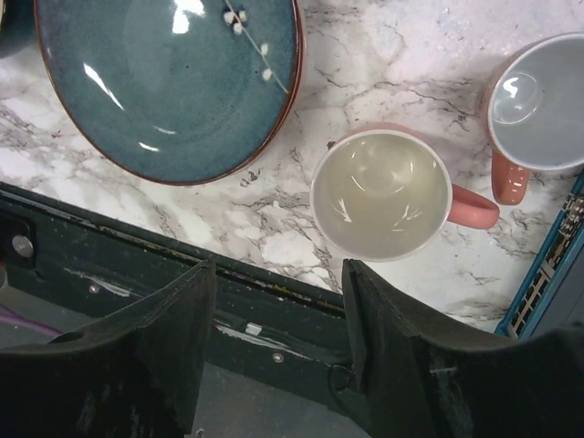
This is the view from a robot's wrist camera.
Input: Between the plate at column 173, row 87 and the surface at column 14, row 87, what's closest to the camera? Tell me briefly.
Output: Looks like the plate at column 173, row 87.
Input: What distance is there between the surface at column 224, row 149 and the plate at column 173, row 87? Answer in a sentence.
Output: It comes to 6.7 centimetres.
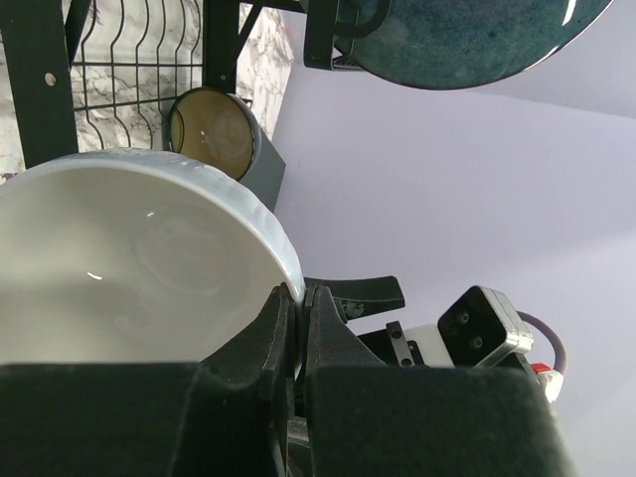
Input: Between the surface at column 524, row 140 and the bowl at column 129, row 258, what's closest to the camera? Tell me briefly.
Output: Looks like the bowl at column 129, row 258.
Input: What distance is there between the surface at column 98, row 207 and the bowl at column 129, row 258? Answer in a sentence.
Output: It comes to 3.0 centimetres.
